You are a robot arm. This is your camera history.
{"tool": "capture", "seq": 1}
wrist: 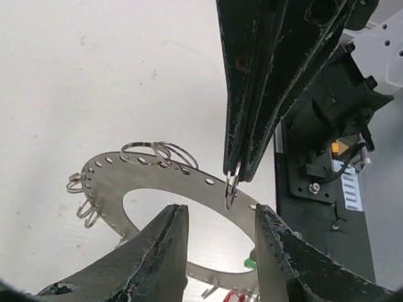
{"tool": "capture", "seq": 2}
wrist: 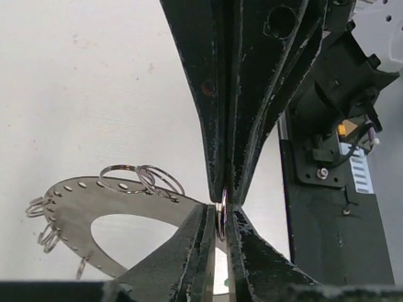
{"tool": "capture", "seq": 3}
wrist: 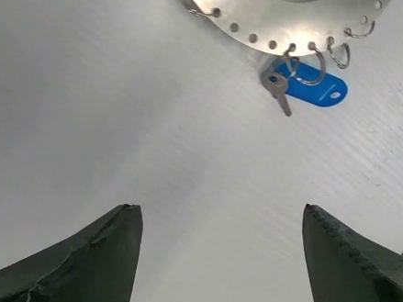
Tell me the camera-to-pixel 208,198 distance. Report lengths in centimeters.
25 centimetres

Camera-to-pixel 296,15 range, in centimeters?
22 centimetres

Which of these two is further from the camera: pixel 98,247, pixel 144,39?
pixel 144,39

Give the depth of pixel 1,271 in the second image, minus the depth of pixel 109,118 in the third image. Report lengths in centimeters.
13 centimetres

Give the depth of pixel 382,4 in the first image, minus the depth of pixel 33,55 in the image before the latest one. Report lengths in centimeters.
26 centimetres

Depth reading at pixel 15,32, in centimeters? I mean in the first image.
48 centimetres

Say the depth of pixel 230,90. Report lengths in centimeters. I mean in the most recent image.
23 centimetres

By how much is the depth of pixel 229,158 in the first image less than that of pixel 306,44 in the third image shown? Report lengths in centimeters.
6 centimetres

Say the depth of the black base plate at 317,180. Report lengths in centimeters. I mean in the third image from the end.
51 centimetres

